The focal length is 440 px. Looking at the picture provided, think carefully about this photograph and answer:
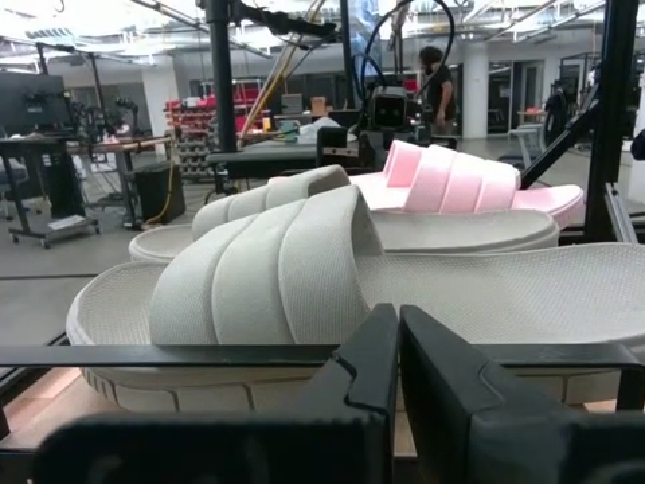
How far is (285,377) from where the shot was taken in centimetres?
13.8

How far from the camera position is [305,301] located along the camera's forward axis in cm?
14.0

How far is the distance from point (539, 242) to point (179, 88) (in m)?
4.708

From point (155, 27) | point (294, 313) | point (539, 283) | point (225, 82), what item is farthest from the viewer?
point (155, 27)

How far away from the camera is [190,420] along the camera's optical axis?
0.118 ft

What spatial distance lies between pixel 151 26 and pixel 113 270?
184.47 inches

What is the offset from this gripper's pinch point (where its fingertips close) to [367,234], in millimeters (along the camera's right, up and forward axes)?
(6, 24, 133)

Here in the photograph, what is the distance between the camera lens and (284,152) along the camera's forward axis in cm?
122.7

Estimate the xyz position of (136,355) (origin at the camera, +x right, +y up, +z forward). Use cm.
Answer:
(-5.8, -3.6, 14.1)

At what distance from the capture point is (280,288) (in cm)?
14.4

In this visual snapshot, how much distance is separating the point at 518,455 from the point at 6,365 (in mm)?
156

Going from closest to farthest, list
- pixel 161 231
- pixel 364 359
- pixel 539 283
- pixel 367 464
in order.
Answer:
pixel 367 464 < pixel 364 359 < pixel 539 283 < pixel 161 231

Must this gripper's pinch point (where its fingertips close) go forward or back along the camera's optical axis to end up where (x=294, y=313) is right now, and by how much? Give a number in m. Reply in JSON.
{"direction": "forward", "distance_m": 0.032}

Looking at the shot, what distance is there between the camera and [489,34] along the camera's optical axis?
11.886 feet

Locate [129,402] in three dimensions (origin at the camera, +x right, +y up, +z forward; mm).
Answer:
(-65, -54, 152)

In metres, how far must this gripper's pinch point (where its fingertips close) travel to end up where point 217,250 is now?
0.086

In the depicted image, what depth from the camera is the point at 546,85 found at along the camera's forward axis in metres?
3.646

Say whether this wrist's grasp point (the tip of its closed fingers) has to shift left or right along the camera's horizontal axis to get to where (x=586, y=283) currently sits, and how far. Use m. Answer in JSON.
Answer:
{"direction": "right", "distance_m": 0.098}

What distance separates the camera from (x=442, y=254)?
0.775 feet

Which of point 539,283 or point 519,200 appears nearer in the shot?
point 539,283

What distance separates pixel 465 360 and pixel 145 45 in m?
4.892

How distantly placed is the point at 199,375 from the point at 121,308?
73mm

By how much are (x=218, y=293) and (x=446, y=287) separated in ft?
0.360

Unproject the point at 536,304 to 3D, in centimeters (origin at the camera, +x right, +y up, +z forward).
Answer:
(9.1, -2.7, 17.7)

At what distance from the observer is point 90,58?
421.3 cm

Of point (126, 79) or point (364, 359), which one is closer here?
point (364, 359)

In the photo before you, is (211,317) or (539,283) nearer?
(211,317)
